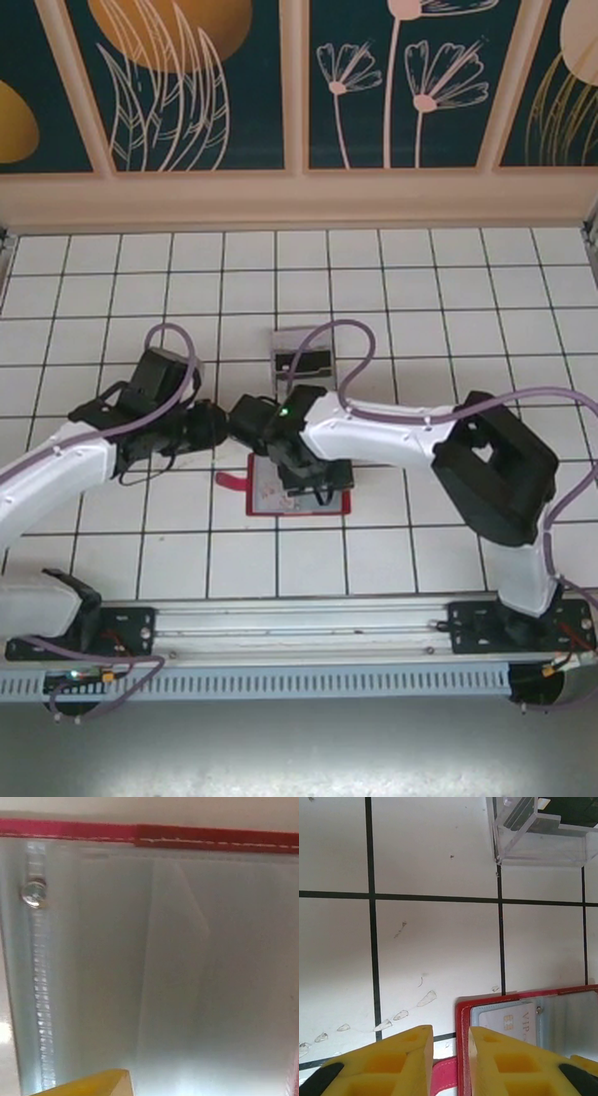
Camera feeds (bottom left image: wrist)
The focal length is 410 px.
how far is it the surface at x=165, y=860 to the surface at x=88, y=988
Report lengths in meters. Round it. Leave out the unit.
0.04

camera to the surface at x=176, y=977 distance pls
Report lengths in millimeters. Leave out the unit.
100

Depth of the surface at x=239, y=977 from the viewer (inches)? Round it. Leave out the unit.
4

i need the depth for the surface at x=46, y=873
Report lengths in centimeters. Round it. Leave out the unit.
9

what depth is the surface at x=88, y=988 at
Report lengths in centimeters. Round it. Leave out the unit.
10

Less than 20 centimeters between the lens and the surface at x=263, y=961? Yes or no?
Yes

